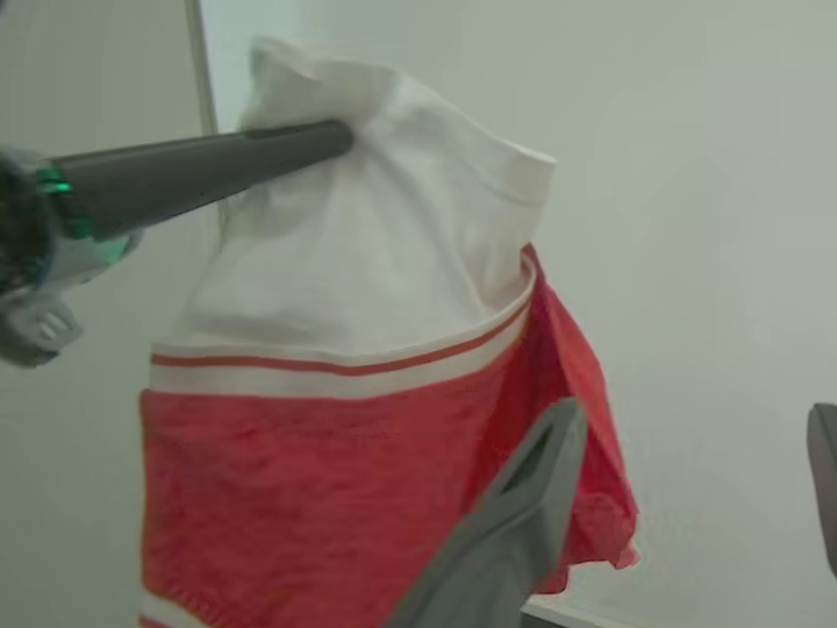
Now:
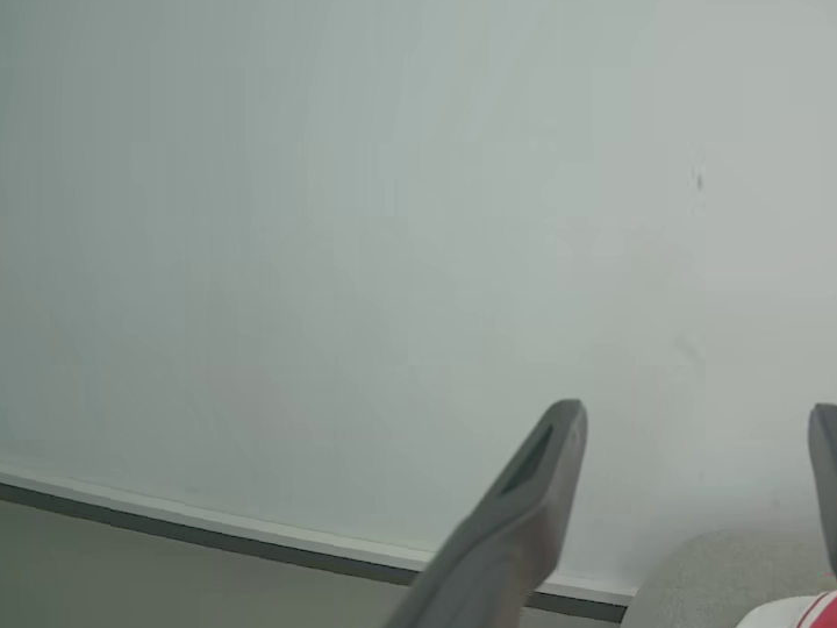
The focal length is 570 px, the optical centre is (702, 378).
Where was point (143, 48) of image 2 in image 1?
[561, 206]
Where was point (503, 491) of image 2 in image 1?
on the gripper
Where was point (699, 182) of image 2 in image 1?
out of view
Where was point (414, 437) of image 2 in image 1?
[747, 520]
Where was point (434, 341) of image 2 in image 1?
[776, 417]
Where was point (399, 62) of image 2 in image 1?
[766, 175]
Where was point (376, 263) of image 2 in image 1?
[729, 350]
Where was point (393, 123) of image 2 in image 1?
[757, 226]
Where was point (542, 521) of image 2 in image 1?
on the gripper
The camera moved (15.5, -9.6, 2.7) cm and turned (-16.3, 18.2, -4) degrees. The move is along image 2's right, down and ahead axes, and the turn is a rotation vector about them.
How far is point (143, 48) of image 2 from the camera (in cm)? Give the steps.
In image 1: (561, 206)
Lens distortion: too large to triangulate
Depth ≈ 46.4 cm
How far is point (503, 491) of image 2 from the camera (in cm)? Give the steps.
In image 1: it moves with the camera, so can't triangulate
Depth ≈ 8.7 cm
